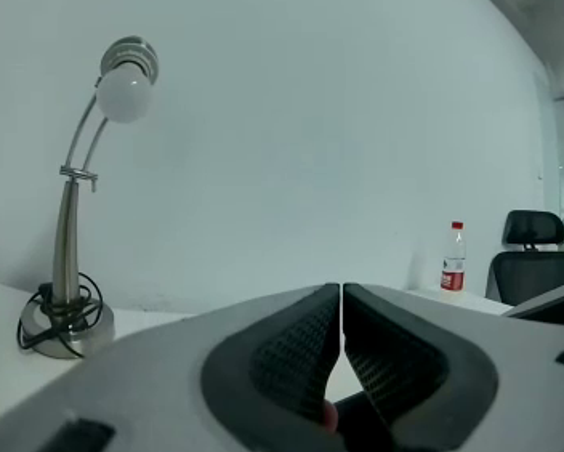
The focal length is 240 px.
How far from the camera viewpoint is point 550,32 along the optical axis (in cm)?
100.1

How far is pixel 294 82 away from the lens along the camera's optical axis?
51.1 cm

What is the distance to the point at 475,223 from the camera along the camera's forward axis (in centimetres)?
77.2

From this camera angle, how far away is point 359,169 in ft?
1.934

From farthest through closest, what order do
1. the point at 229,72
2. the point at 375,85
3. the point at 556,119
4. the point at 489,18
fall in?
the point at 556,119, the point at 489,18, the point at 375,85, the point at 229,72

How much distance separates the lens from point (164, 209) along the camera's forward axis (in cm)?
48.7

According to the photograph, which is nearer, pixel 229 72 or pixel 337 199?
pixel 229 72

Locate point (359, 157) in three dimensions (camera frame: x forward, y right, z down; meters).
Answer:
(0.585, 0.199, -0.174)

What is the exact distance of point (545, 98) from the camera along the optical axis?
100.1 cm

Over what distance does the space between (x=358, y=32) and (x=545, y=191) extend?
170.7 centimetres

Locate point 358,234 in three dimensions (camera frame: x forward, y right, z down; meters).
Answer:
(0.615, 0.195, 0.027)

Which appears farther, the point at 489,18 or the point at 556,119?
the point at 556,119

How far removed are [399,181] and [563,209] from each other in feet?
6.380

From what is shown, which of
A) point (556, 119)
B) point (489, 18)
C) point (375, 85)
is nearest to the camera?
point (375, 85)

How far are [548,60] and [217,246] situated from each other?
3.320 meters

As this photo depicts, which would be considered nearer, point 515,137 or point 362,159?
point 362,159

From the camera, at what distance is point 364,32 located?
0.535 meters

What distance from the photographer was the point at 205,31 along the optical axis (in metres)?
0.441

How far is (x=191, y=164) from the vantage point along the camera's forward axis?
0.486 m

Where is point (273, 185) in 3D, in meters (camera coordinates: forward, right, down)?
(0.536, -0.021, -0.089)

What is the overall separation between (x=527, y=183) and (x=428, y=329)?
160.5cm

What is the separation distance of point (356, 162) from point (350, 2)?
512 millimetres

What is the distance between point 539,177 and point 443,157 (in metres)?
1.129
